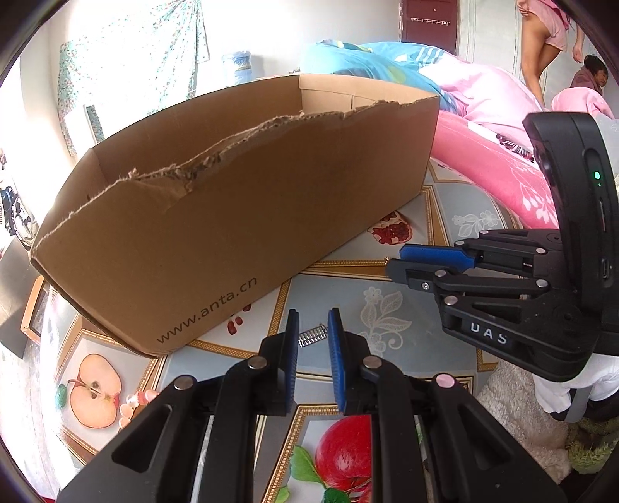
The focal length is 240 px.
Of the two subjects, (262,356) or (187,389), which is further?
(262,356)

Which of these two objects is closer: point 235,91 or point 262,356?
point 262,356

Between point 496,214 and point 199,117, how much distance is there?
0.356 meters

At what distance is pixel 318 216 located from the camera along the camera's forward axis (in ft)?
0.475

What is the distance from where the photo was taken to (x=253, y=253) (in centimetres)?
12.8

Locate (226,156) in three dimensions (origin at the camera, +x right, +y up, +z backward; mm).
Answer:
(-33, 41, -82)

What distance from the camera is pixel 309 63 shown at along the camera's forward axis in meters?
0.427

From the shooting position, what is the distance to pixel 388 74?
384 millimetres

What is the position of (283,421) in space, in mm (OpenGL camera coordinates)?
(-15, -87, -108)

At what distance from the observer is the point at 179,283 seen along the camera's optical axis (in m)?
0.105

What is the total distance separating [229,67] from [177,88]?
1.498ft

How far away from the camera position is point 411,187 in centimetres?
20.8

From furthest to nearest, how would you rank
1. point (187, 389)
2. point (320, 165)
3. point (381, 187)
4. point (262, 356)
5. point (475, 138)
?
1. point (475, 138)
2. point (381, 187)
3. point (320, 165)
4. point (262, 356)
5. point (187, 389)

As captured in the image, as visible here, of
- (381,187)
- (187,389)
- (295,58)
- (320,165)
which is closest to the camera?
(187,389)

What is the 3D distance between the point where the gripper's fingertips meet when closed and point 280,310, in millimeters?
31

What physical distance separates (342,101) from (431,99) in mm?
129

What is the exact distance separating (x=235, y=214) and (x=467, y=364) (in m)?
0.165

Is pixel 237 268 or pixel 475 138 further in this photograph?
pixel 475 138

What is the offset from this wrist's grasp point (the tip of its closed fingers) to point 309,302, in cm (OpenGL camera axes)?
(0.0, 0.7, -2.7)

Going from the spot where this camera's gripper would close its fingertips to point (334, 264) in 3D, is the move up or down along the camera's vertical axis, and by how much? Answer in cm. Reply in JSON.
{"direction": "up", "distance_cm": 3.2}

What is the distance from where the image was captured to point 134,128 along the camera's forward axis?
17.9cm

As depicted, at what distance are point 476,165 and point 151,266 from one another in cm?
37.6

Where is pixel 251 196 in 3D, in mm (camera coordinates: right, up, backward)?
(-27, 29, -103)

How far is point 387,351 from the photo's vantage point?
13.3 cm

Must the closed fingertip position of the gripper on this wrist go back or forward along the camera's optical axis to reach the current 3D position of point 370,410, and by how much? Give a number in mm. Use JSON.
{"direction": "back", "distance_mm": 65}

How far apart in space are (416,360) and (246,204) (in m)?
0.130

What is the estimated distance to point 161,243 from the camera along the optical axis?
8.6 cm
